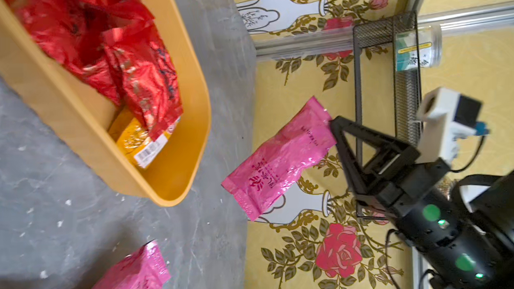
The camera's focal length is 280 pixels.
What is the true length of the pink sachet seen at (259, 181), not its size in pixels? approximately 0.132 metres
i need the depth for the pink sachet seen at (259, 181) approximately 0.301 metres
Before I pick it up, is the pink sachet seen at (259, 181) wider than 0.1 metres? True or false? false
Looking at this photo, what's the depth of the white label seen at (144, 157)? approximately 0.298 metres
